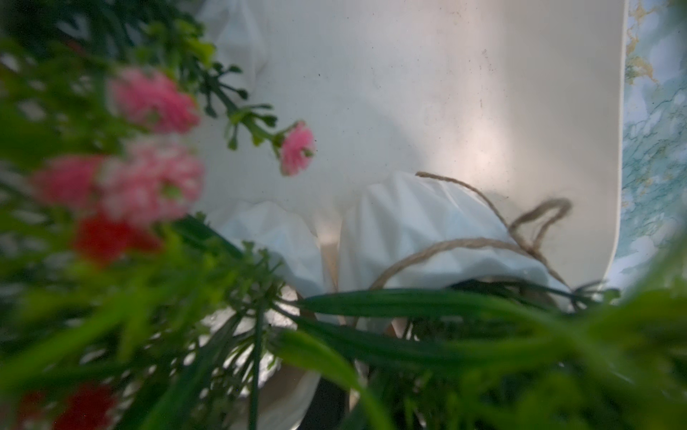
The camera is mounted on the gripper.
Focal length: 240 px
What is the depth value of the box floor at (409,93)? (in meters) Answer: 0.167 m
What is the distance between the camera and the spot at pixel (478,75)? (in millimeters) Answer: 178 mm
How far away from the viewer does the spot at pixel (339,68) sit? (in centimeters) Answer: 15.1 cm
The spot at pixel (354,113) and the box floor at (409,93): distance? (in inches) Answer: 1.6 in
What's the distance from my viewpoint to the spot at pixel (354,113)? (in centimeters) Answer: 15.9 cm
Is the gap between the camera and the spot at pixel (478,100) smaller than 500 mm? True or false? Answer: True
